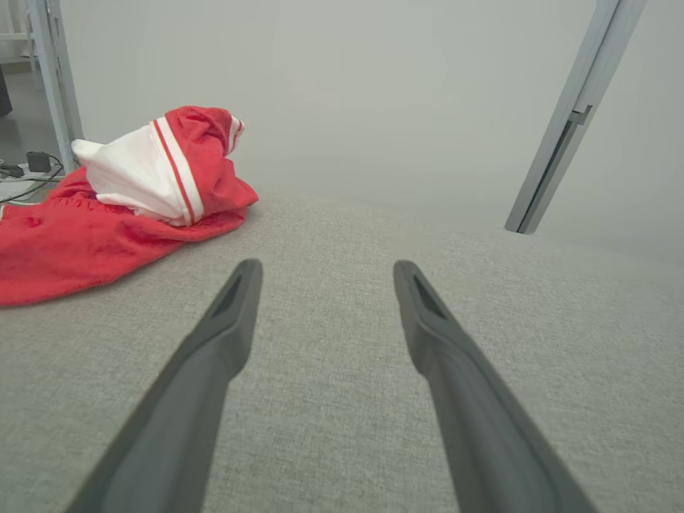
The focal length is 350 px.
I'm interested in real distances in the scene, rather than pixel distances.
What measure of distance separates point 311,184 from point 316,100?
176 mm

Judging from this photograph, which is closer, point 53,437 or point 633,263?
point 53,437

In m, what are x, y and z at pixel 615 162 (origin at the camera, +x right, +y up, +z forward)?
(0.516, 0.178, 0.638)

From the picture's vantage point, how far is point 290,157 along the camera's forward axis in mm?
740

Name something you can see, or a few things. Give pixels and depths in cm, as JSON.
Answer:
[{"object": "garment", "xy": [99, 221], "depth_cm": 24.6}, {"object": "power strip", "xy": [16, 189], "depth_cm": 105.7}]

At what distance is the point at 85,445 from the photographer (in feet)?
0.542

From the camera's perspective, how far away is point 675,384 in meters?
0.237

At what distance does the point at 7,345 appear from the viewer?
0.671 feet

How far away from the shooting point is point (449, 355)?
2.88 inches

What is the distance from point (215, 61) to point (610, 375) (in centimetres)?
76.5

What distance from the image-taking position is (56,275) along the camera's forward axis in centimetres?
23.4

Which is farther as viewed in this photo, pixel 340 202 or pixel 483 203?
pixel 483 203

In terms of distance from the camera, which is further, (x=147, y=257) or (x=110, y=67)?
(x=110, y=67)

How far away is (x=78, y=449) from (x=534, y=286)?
0.348m

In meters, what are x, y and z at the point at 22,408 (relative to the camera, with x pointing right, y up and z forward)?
(-0.167, -0.080, 0.175)

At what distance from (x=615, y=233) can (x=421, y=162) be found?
16.94 inches

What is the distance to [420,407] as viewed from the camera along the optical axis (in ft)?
0.661

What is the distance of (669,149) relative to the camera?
608 mm
